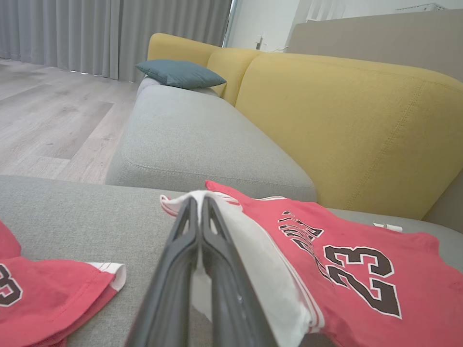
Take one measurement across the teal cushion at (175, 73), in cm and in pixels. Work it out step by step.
Real size: about 56.1 cm
Edge pixels: (142, 71), (221, 77)
Apparent size = sqrt((221 - 142)^2 + (77 - 71)^2) = 79 px
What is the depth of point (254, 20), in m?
2.263
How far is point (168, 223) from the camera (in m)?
0.311
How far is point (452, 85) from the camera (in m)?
0.503
